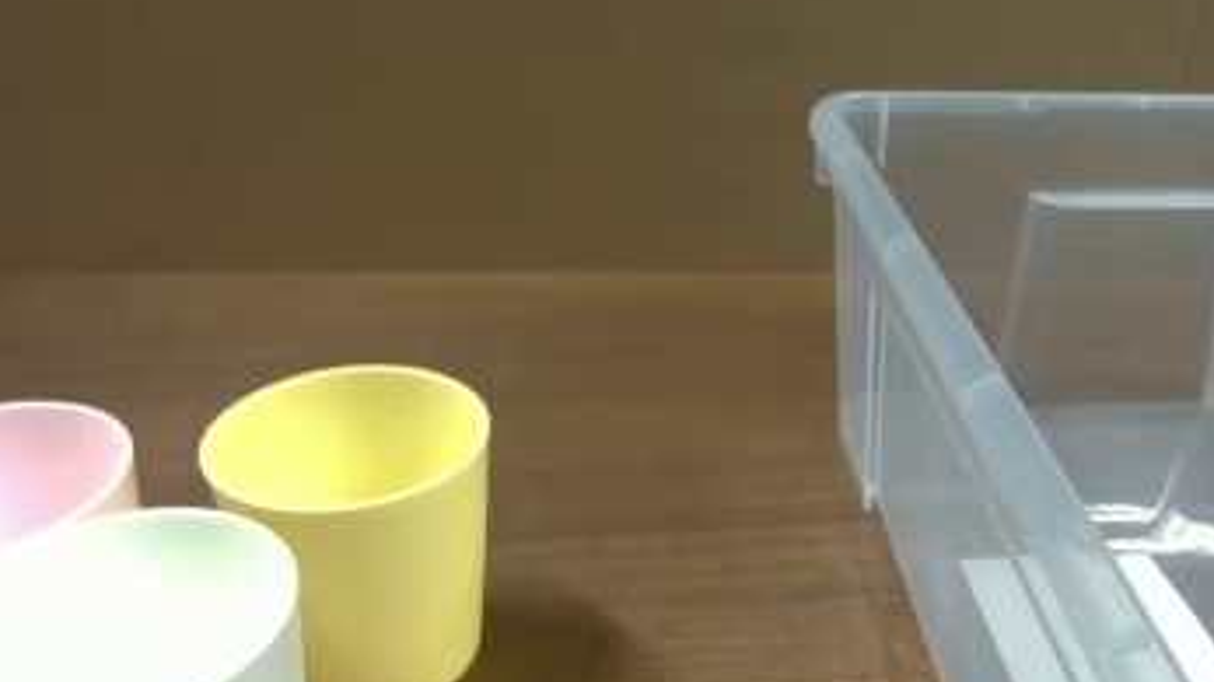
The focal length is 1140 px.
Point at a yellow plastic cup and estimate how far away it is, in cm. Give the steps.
Pixel: (344, 456)
Opposite edges: (312, 372), (456, 676)
Apparent size = √((456 - 312)² + (676 - 372)²) = 336 px
Real size ≈ 10.0 cm
Distance = focal length · real size / apparent size = 1140 · 10.0 / 336 = 33.9 cm
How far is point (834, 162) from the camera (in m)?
0.358
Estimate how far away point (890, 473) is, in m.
0.387
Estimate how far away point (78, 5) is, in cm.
52.3
